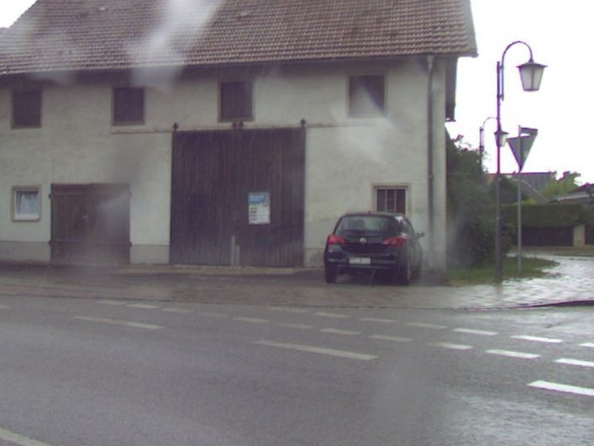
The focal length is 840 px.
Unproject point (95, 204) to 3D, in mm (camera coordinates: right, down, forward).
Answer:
(-5634, -491, 22871)

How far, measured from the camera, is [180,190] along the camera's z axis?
22.5 meters

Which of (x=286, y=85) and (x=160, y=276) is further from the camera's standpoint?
(x=286, y=85)

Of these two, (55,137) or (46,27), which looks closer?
(55,137)

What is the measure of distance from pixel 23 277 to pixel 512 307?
10341 mm

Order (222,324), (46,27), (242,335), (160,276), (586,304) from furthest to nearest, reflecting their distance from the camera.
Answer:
(46,27) > (160,276) > (586,304) > (222,324) > (242,335)

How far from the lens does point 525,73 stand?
17.1 m

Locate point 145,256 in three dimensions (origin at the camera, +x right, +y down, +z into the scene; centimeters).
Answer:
(-416, 88, 2268)

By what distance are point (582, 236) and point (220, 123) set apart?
25006 mm

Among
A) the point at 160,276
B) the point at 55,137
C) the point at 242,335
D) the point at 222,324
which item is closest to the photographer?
the point at 242,335

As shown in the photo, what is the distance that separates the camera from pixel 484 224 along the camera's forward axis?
23762 mm

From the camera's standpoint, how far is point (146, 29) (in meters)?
24.7

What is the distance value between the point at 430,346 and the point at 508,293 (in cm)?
663

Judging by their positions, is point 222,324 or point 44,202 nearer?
point 222,324

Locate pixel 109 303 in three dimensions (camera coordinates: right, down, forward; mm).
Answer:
(-2912, 1214, 12763)

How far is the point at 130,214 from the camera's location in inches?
893

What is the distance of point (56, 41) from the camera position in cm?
2443

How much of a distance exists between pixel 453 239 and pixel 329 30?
618 cm

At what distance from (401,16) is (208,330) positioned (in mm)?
14974

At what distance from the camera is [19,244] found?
23.2 meters

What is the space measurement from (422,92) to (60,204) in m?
10.1

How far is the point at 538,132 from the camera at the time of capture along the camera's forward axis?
63.4ft

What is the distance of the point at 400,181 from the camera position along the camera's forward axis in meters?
21.8
